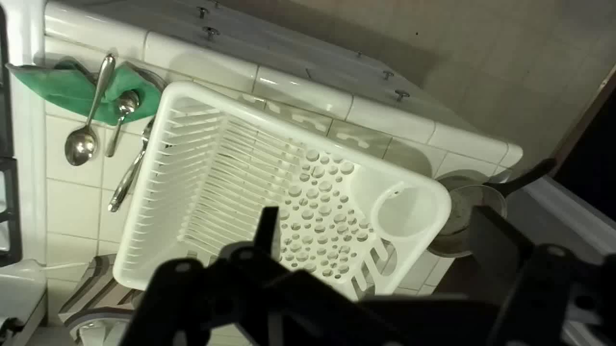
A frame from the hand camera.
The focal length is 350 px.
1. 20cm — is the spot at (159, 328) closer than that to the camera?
yep
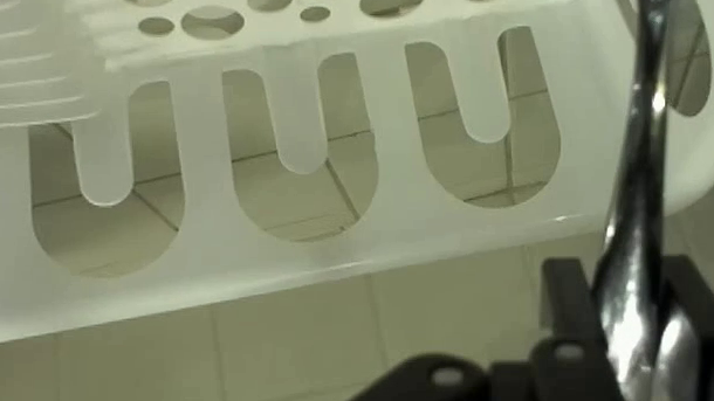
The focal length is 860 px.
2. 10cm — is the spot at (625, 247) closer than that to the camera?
nope
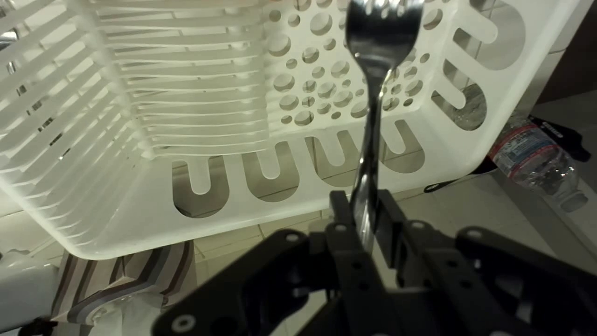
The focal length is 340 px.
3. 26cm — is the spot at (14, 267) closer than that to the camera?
nope
